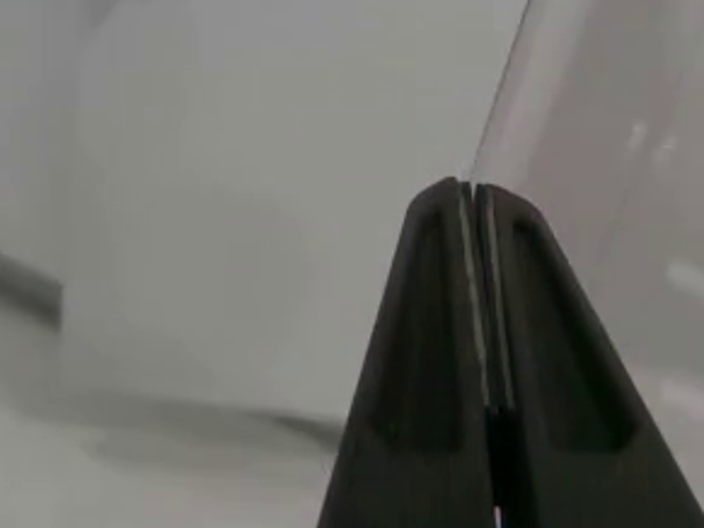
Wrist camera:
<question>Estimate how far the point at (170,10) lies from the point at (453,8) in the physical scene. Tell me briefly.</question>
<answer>Straight line: 30.1 centimetres.</answer>
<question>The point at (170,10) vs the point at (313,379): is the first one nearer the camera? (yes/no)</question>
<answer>yes</answer>
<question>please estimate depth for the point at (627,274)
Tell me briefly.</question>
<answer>It's 134.4 centimetres away.</answer>
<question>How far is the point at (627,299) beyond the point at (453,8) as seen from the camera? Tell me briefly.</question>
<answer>Around 66.1 centimetres deeper.</answer>
